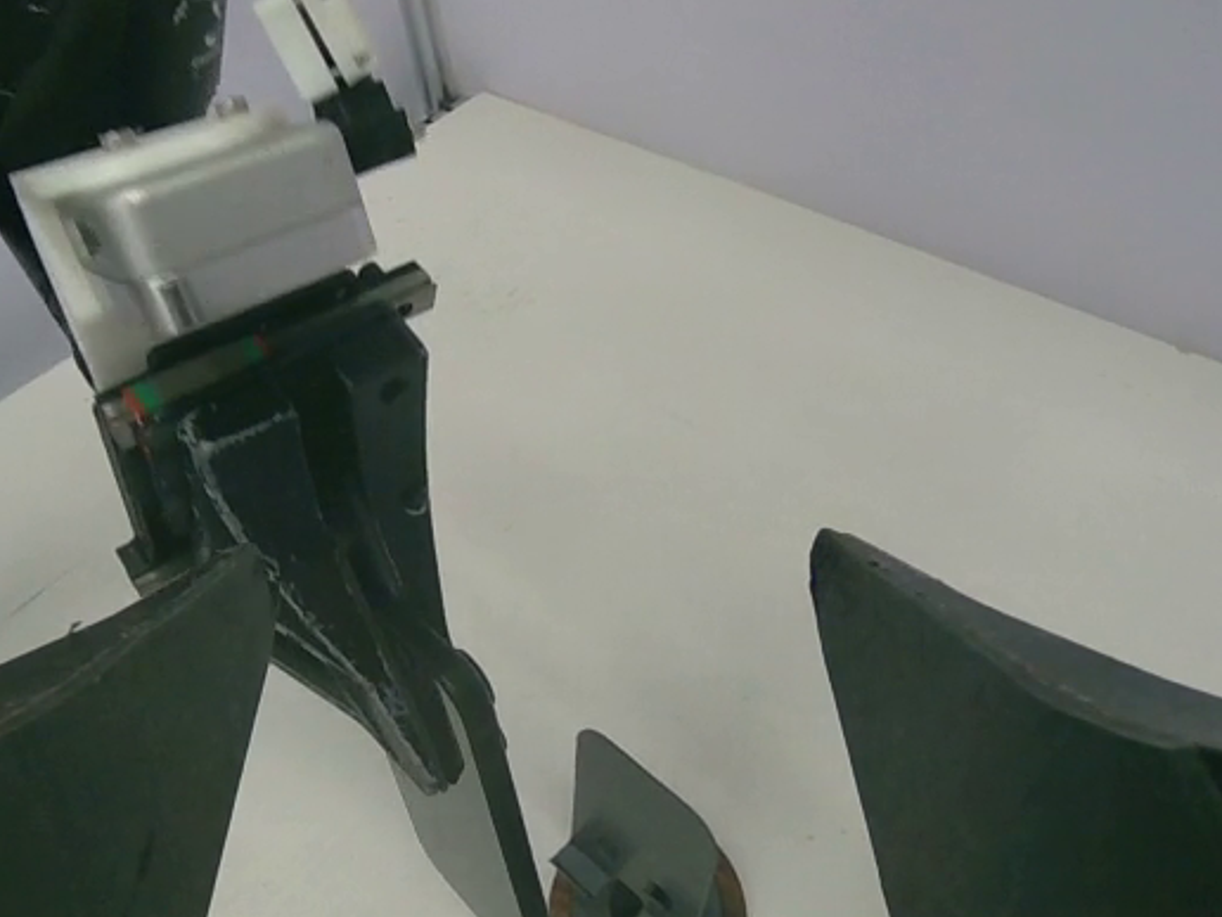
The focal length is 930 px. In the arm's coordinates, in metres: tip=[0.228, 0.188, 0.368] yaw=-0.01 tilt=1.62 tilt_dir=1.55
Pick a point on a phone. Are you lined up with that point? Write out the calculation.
Phone: pixel (493, 844)
Where the gripper would land if lowered vertically: below the picture
Offset right in the picture ≈ -0.029 m
Offset up in the picture ≈ 0.002 m
Picture right, in the arm's axes = (cos(yaw), sin(yaw)) = (cos(-0.01), sin(-0.01)) = (1.000, -0.010)
Picture up, in the arm's axes = (-sin(yaw), cos(yaw)) = (0.010, 1.000)
Move = offset right * picture right + offset up * picture up = -0.029 * (1.000, -0.010) + 0.002 * (0.010, 1.000) = (-0.029, 0.002) m
Goal = tip + move = (0.228, 0.188) + (-0.029, 0.002) = (0.199, 0.190) m
Distance to move = sqrt((-0.029)^2 + 0.002^2) = 0.029 m
Lined up (within 0.02 m)? 0.029 >= 0.02, so no
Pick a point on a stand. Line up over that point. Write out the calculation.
Stand: pixel (647, 889)
Where the gripper would land if lowered vertically: below the picture
Offset right in the picture ≈ 0.010 m
Offset up in the picture ≈ 0.035 m
Picture right, in the arm's axes = (cos(yaw), sin(yaw)) = (cos(-0.01), sin(-0.01)) = (1.000, -0.010)
Picture up, in the arm's axes = (-sin(yaw), cos(yaw)) = (0.010, 1.000)
Move = offset right * picture right + offset up * picture up = 0.010 * (1.000, -0.010) + 0.035 * (0.010, 1.000) = (0.010, 0.035) m
Goal = tip + move = (0.228, 0.188) + (0.010, 0.035) = (0.238, 0.223) m
Distance to move = sqrt(0.010^2 + 0.035^2) = 0.036 m
Lined up already (within 0.02 m)? 0.036 >= 0.02, so no
